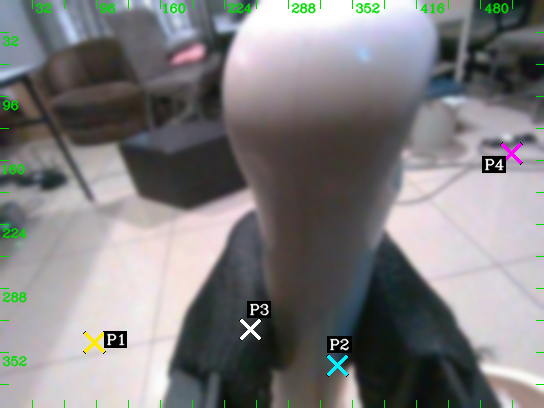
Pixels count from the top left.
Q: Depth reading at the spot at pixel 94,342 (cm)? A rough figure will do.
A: Close to 97 centimeters.
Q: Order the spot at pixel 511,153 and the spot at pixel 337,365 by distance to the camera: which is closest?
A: The spot at pixel 337,365 is closest.
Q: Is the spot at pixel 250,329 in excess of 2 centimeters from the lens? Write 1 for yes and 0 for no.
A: 1
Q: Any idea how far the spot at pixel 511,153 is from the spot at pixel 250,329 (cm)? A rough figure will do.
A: Around 178 centimeters.
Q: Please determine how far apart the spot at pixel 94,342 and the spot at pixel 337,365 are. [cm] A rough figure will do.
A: That's roughly 109 centimeters.
